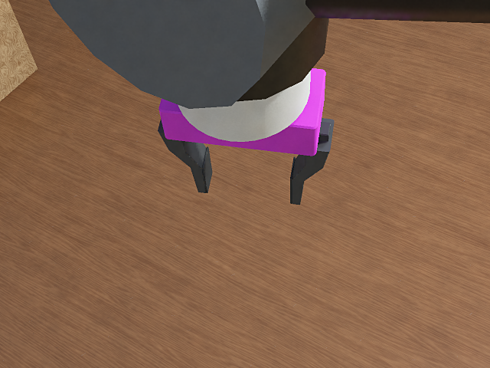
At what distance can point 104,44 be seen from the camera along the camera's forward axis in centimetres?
30.8

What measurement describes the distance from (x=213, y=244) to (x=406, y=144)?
56.0 centimetres

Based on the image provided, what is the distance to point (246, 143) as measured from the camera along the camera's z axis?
0.41 meters

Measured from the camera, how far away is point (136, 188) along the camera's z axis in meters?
2.06

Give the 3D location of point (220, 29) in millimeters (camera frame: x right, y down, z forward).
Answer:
(-8, -51, 262)

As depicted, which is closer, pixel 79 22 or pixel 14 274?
pixel 79 22

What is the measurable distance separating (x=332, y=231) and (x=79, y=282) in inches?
24.01

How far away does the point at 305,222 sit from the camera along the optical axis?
191.4 cm

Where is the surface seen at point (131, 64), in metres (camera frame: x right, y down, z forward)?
(-0.044, -0.046, 0.307)

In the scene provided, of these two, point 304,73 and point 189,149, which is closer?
point 304,73

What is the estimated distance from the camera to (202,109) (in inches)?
14.36

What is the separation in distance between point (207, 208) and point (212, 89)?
170.0 cm

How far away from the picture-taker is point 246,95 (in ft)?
1.11

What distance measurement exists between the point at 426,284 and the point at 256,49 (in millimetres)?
1570

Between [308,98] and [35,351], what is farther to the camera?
[35,351]

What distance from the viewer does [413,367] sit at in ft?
5.34

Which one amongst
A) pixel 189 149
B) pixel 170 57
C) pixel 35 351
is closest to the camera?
pixel 170 57

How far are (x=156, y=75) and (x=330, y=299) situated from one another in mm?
1506

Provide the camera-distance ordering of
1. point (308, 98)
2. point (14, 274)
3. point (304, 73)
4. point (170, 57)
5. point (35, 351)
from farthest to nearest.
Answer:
point (14, 274) → point (35, 351) → point (308, 98) → point (304, 73) → point (170, 57)

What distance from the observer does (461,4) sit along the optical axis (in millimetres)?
243

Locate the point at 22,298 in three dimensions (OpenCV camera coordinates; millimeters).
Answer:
(-522, 269, 1878)

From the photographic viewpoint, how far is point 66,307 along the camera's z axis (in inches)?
72.64

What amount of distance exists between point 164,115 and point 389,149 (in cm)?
168.8
